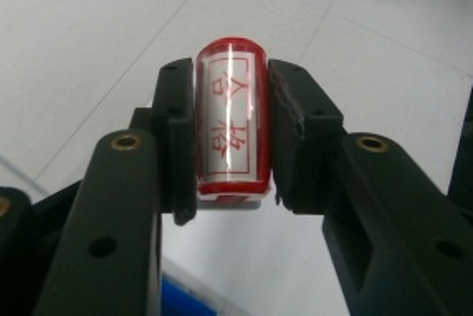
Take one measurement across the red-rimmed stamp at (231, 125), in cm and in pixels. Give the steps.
Real span ≈ 4.7 cm
Edge pixels: (229, 38), (234, 195)
Span in pixels = √((234 - 229)² + (195 - 38)²) = 157 px
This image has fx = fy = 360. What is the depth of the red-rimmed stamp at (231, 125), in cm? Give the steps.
Distance from the camera = focal length × real span / span in pixels = 360 × 4.7 / 157 = 10.8 cm
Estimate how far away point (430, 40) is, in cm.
25.6
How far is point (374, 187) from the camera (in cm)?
6.5
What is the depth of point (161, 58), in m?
0.234
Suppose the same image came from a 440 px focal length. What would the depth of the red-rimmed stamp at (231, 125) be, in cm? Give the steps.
Distance from the camera = focal length × real span / span in pixels = 440 × 4.7 / 157 = 13.2 cm
